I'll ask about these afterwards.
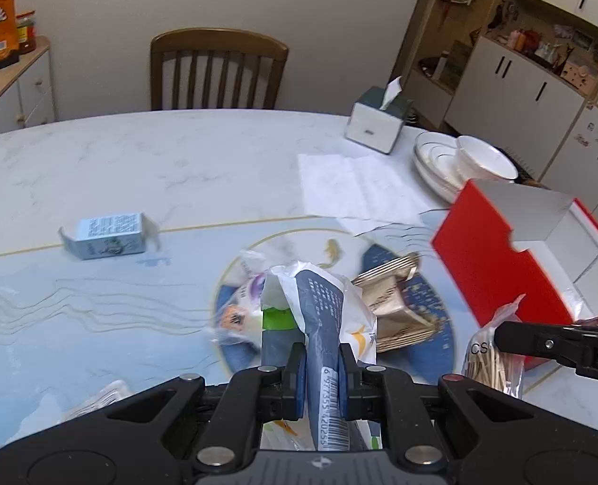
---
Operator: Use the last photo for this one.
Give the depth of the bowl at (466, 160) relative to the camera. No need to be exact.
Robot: 0.48 meters.
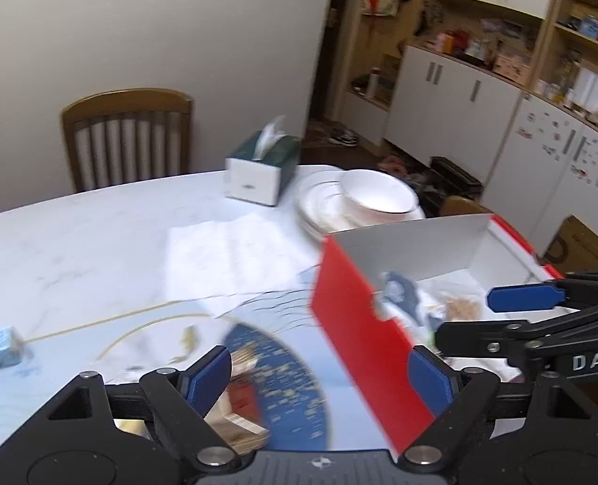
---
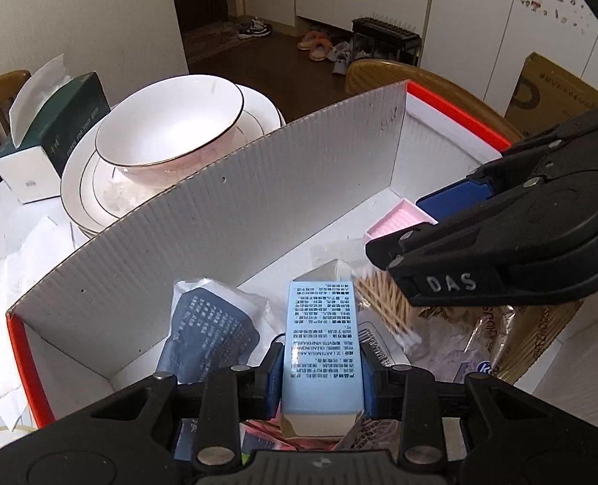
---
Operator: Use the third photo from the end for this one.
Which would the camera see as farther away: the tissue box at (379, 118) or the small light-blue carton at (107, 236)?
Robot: The tissue box.
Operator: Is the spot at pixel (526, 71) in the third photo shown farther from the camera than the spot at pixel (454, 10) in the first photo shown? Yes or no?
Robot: No.
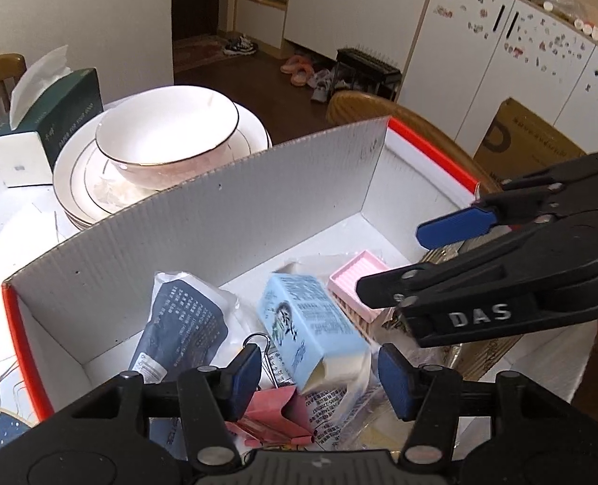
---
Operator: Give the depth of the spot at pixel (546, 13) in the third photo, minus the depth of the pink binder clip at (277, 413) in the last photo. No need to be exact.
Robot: 0.82 meters.
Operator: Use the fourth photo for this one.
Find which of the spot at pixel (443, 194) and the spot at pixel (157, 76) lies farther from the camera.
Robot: The spot at pixel (157, 76).
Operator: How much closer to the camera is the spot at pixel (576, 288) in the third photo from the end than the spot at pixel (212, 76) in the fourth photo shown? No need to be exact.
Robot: 1.93 meters.
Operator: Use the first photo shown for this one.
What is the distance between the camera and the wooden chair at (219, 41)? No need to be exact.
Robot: 1.00 meters.
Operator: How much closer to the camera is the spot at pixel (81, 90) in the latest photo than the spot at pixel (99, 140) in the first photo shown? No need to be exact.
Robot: 0.14 meters.
